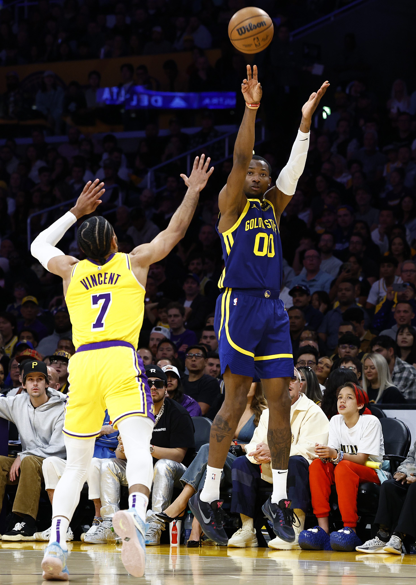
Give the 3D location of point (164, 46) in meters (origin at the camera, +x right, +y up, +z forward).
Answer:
(-0.94, 5.28, 33.44)

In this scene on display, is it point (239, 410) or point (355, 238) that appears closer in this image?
point (239, 410)

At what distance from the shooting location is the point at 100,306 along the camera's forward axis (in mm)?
9492

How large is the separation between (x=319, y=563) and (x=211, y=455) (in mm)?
1133

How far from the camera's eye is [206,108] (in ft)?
104

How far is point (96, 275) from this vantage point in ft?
31.8

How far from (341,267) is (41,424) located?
6969 millimetres

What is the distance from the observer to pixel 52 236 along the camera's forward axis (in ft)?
35.0

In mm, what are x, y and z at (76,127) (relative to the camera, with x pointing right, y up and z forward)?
(-2830, 3555, 33530)

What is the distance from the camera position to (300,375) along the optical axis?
15438 mm

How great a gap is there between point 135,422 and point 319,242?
14.4 m

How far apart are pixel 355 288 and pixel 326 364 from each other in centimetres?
412

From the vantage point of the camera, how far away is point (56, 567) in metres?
8.53

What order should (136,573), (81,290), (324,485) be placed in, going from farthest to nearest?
(324,485)
(81,290)
(136,573)

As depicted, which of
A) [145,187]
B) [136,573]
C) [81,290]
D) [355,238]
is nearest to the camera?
[136,573]

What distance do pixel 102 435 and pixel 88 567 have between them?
577 cm

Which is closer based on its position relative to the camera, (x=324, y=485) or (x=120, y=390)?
(x=120, y=390)

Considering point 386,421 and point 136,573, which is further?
point 386,421

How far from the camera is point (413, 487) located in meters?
12.5

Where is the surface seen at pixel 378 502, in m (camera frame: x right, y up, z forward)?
(1.44, -1.77, 13.18)

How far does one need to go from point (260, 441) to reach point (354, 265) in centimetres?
718

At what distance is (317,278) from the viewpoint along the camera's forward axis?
21923 mm

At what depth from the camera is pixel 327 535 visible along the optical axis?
13.2 m
